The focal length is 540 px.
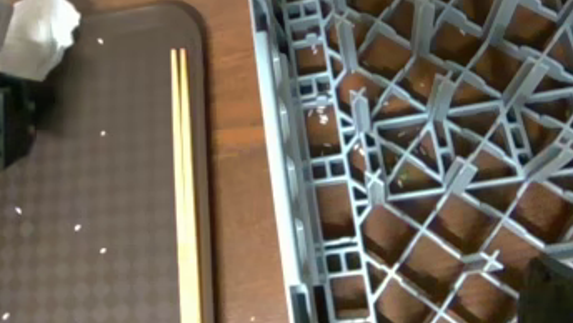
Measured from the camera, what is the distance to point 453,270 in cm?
38.8

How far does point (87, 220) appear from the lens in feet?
1.456

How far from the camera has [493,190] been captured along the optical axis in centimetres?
38.9

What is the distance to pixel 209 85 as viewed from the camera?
45.4 cm

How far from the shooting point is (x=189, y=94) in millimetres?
449

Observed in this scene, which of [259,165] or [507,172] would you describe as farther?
[259,165]

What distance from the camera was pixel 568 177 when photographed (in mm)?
382

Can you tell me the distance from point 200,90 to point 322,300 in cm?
19.2

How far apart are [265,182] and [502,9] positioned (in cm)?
20.9

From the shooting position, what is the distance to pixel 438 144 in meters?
0.398

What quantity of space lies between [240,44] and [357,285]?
0.216 meters

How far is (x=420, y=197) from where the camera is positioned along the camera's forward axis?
1.290 feet

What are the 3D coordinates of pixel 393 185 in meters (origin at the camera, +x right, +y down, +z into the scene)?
(0.077, 0.017, 0.402)

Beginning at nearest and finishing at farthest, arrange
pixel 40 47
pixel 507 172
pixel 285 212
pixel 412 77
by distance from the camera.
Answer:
1. pixel 285 212
2. pixel 507 172
3. pixel 412 77
4. pixel 40 47

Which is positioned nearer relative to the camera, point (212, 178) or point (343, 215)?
point (343, 215)

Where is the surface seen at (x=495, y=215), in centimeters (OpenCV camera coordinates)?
(13.8, 3.5, 37.4)

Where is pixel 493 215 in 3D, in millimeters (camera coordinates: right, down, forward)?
(138, 35, 377)

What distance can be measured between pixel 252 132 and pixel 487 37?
19.1cm

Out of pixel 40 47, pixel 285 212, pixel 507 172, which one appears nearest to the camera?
pixel 285 212

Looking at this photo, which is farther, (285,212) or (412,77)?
(412,77)

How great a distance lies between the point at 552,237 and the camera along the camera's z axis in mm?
381

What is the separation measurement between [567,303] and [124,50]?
1.474ft

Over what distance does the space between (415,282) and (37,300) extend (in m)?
0.295
